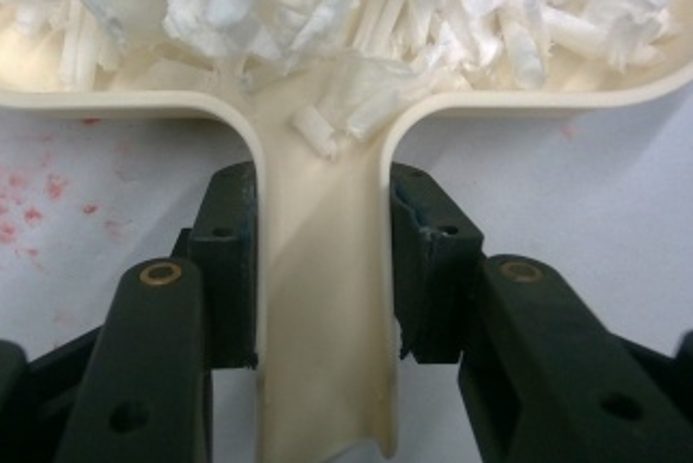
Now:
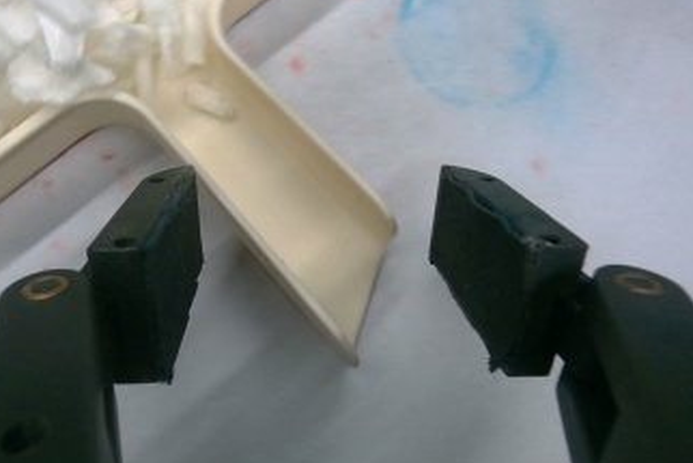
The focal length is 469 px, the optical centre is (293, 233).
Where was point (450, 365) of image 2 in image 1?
hidden
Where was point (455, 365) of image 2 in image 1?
hidden
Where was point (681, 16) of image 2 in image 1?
out of view
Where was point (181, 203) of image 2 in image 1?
on the gripper
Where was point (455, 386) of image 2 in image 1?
hidden
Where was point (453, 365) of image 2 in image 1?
hidden
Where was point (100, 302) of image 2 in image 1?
on the gripper
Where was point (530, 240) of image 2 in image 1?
on the gripper
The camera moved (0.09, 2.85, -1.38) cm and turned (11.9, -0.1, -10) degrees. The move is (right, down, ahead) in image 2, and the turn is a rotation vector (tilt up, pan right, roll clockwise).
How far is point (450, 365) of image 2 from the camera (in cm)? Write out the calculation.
In image 1: hidden, so can't triangulate
Depth by eye ≈ 11.5 cm
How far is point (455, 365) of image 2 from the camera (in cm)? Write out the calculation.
In image 1: hidden, so can't triangulate
Depth by eye ≈ 11.5 cm
